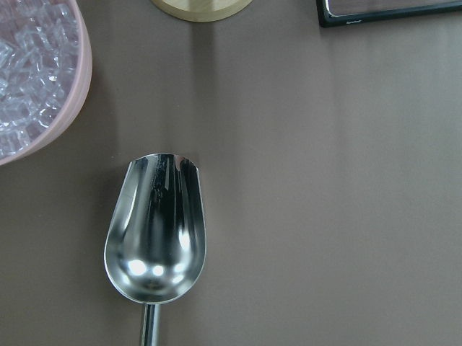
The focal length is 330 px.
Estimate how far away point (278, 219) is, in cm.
37.3
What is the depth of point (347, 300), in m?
0.378
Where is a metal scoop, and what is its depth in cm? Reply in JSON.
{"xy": [155, 226], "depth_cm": 33.8}
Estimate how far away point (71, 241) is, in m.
0.364
